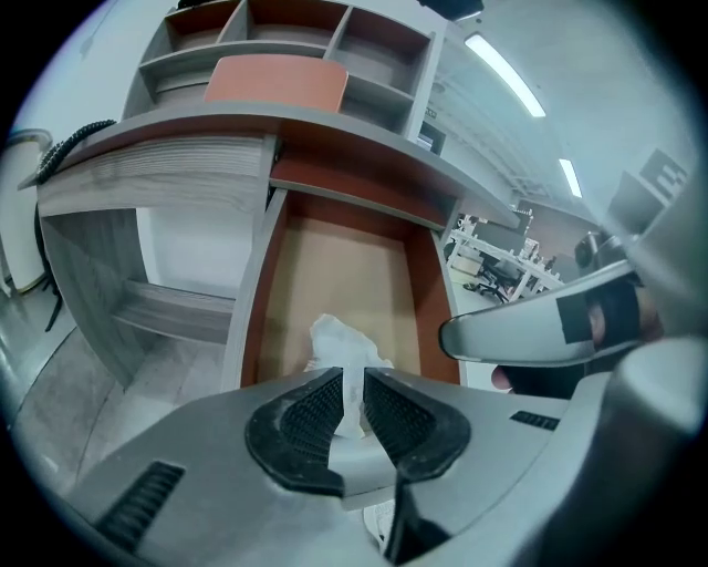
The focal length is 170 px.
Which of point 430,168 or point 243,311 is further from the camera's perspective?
point 430,168

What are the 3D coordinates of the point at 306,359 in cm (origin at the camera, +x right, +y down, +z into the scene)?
(-4.3, 7.2, 14.4)

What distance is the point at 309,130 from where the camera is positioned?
9.6cm

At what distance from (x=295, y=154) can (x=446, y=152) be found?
4089 mm

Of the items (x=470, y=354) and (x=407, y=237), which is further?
(x=407, y=237)

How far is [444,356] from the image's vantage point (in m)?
0.152

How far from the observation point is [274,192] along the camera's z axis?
0.137 meters

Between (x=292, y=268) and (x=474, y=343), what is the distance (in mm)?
171

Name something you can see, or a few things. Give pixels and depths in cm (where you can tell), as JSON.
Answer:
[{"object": "open drawer", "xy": [257, 305], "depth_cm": 10.9}, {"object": "orange panel", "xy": [277, 81]}]

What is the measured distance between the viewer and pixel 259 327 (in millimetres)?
123

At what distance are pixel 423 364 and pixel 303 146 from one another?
269mm

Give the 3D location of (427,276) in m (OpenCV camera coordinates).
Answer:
(0.092, -0.008, 0.195)

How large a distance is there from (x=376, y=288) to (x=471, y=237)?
8.750 ft

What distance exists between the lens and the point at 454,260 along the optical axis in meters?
2.514

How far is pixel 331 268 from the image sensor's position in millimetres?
193

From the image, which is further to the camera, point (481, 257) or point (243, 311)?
point (481, 257)

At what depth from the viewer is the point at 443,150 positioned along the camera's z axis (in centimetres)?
260.6

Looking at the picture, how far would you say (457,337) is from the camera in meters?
0.078
